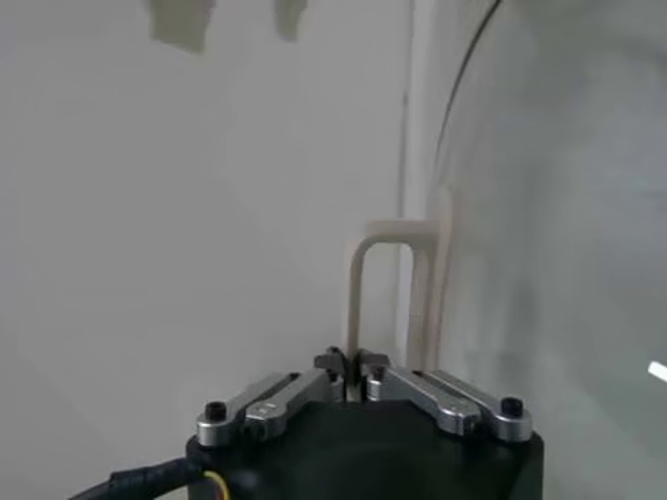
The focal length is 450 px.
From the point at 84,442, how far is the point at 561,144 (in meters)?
0.778

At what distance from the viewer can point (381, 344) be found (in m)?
0.672

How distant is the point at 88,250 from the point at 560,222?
0.606 meters

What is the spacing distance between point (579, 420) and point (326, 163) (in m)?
0.466

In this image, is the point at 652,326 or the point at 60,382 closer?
the point at 652,326

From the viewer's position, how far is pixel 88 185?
0.595 meters

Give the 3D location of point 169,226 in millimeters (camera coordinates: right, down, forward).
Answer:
(-228, -33, 616)

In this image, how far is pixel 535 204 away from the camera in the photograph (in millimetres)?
232

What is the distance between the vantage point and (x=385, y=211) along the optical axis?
24.54 inches

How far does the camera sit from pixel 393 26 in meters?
0.562

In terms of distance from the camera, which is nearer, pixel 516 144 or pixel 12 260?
pixel 516 144

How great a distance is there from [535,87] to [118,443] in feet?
2.459

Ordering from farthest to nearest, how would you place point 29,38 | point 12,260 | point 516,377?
point 12,260, point 29,38, point 516,377

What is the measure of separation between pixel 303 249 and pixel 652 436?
19.93 inches

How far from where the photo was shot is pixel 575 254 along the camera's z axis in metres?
0.198

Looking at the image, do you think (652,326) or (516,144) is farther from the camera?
(516,144)

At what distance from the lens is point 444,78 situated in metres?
0.405

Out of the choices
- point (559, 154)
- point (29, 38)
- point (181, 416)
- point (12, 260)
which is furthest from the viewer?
point (181, 416)

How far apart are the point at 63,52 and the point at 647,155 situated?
63.2cm

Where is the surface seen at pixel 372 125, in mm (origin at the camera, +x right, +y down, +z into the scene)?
(52, -164, 596)

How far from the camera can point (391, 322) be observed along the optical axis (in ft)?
2.174

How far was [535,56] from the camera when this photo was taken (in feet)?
0.772

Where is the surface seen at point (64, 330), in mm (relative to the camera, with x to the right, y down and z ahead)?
(-396, 119, 644)
